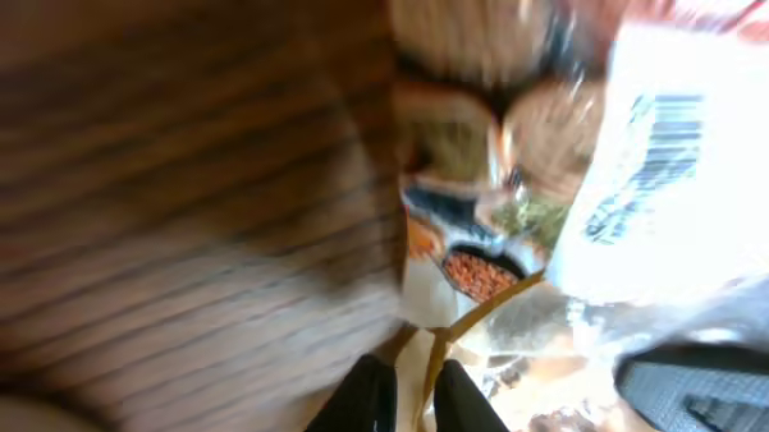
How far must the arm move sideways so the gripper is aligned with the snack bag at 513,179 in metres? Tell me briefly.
Approximately 0.022m to the right.
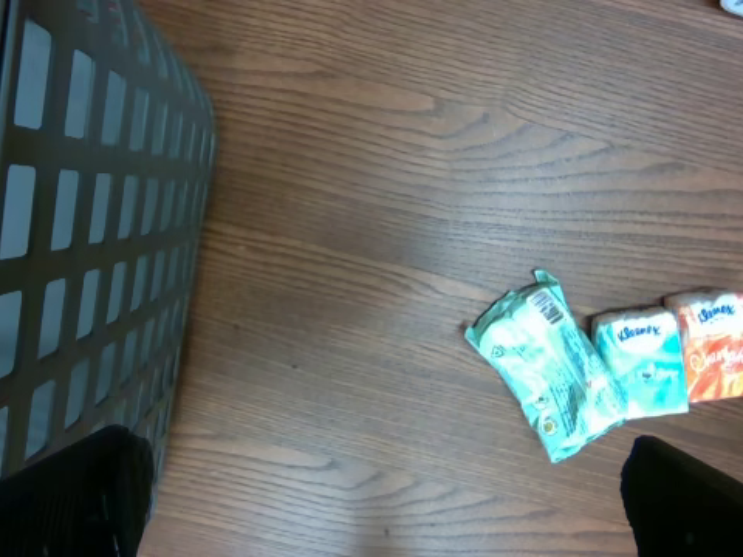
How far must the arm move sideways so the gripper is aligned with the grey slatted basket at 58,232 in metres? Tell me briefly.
Approximately 0.101m to the left.
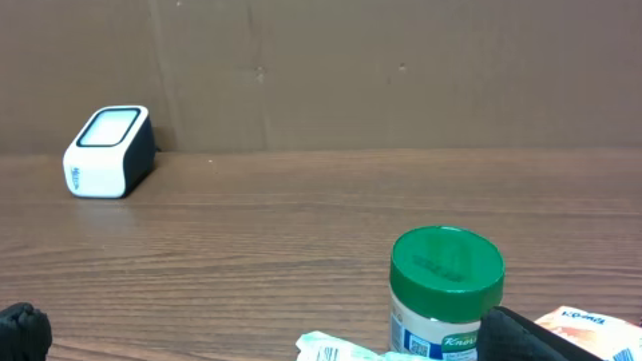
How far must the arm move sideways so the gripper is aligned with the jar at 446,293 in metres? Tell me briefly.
Approximately 0.095m to the right.
